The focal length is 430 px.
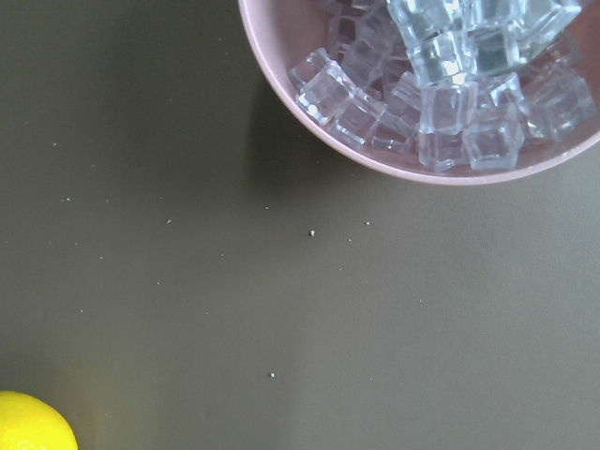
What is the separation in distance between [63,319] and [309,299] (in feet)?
0.58

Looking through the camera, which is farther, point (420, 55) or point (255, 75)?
point (255, 75)

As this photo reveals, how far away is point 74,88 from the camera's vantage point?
0.31 metres

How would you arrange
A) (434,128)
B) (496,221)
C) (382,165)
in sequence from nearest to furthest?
(382,165) < (434,128) < (496,221)

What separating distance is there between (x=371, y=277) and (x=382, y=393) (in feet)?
0.26

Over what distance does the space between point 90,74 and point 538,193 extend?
319mm

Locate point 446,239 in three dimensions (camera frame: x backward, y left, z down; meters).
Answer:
(-0.292, -0.098, 0.011)

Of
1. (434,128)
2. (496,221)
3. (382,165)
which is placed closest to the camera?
(382,165)

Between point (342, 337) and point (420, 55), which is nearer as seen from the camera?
point (420, 55)

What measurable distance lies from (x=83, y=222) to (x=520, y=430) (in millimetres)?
332

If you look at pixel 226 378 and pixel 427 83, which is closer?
pixel 427 83

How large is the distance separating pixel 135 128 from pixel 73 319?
5.58 inches

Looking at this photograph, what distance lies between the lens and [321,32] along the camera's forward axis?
0.912ft

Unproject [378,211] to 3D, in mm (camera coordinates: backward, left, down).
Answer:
(-294, -52, -8)

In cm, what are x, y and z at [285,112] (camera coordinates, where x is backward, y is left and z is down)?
(-29.8, 1.1, -7.7)

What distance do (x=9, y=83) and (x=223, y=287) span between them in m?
0.21

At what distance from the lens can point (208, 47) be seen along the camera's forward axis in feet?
0.99

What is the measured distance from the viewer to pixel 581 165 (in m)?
0.29

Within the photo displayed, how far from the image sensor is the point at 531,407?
0.29 meters

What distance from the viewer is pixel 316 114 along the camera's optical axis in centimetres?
22.5

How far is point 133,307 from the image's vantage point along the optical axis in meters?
0.30

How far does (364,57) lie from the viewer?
23.9 cm

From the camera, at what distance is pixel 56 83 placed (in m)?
0.31
